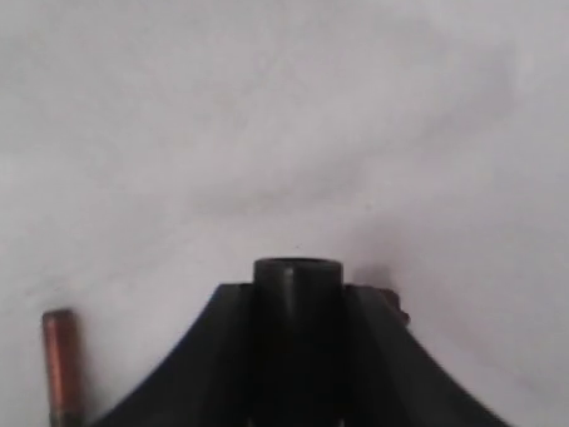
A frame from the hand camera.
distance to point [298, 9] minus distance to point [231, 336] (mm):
66
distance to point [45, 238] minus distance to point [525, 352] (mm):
-26
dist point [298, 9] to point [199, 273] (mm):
76
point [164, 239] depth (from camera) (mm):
168
